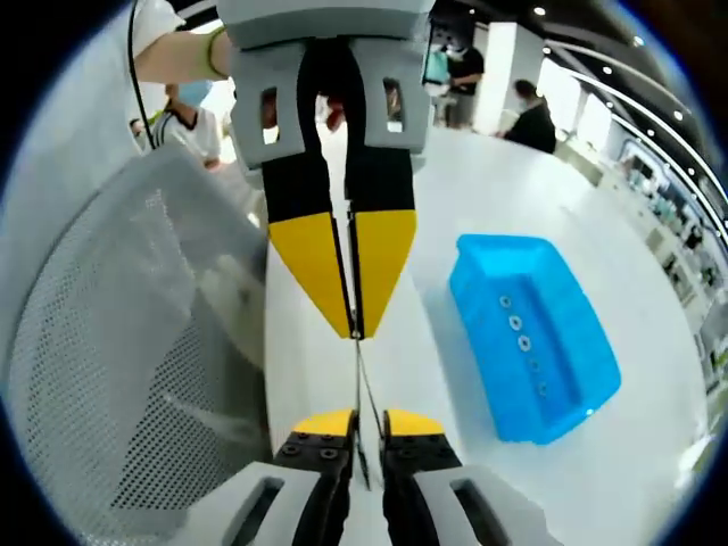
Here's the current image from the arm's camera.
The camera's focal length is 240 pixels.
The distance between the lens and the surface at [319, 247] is 7.6 centimeters.
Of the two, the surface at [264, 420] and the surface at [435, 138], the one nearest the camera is the surface at [264, 420].
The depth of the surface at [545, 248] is 19.8 centimeters.
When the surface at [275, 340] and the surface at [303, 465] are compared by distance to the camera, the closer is the surface at [303, 465].
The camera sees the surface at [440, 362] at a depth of 17.5 centimeters.
